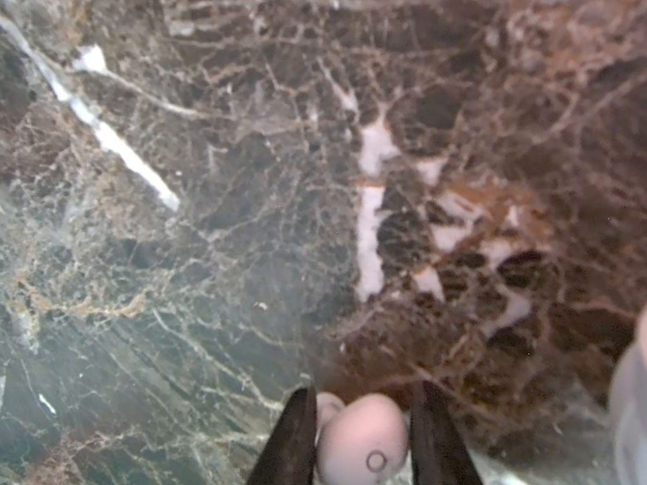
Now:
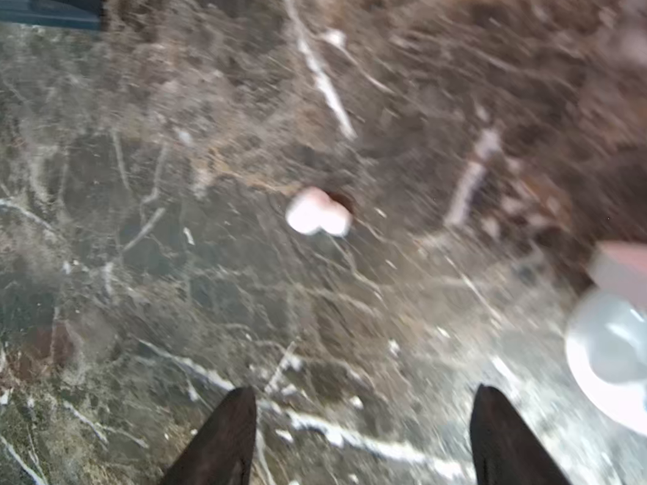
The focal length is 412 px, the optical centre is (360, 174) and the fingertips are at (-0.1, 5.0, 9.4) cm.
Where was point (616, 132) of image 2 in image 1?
[585, 51]
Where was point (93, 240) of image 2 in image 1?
out of view
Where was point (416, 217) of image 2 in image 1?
[315, 298]
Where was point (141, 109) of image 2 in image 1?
out of view
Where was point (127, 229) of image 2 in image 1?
out of view
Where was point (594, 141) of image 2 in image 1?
[551, 82]
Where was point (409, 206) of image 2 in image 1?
[298, 284]
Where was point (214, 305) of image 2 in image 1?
[114, 484]
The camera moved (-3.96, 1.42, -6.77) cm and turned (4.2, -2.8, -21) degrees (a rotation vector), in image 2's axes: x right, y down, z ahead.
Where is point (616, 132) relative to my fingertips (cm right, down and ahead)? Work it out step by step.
In image 1: (585, 51)
Lens distortion: small
Corrected for the turn = (585, 51) rotated by (-4.2, 2.8, 21) degrees = (633, 173)
Parallax in y = 173 − 132 = 41 px
Pixels from centre = 173 − 174 = -1 px
Depth = (focal length × move down − pixels from centre × move ahead) / parallax = (412 × 1.42 − (-1) × (-6.77)) / 41 = (585.04 − 6.77) / 41 = 578.27 / 41 = 14.1 cm
Right of the camera = (x − centre x) × depth / focal length = (616 − 360) × 14.1 / 412 = 8.8 cm
Down from the camera = (y − centre y) × depth / focal length = (132 − 174) × 14.1 / 412 = -1.4 cm
From the fingertips = (right, down, depth) − fingertips = (8.8, -1.4, 14.1) − (-0.1, 5.0, 9.4) = (8.9, -6.4, 4.7) cm
Between the fingers? no
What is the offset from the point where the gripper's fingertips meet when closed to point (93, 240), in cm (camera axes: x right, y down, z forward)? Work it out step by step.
In image 1: out of view, so can't triangulate
Depth ≈ 25.8 cm
Right of the camera ≈ -16.7 cm
Down from the camera ≈ 3.8 cm
From the fingertips = (right, down, depth) − fingertips = (-16.7, 3.8, 25.8) − (-0.1, 5.0, 9.4) = (-16.6, -1.2, 16.4) cm
Between the fingers? no
